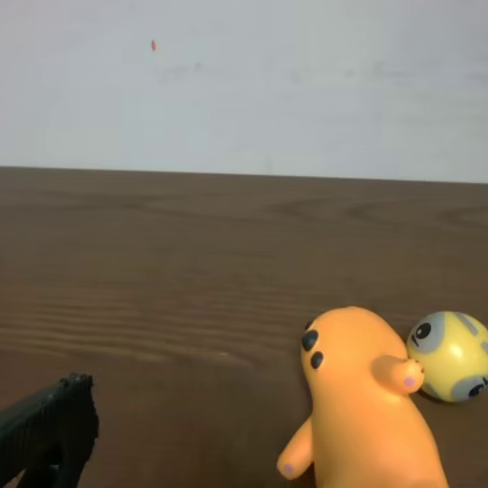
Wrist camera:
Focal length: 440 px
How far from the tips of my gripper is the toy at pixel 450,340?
212 mm

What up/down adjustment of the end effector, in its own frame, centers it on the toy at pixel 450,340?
106 mm down

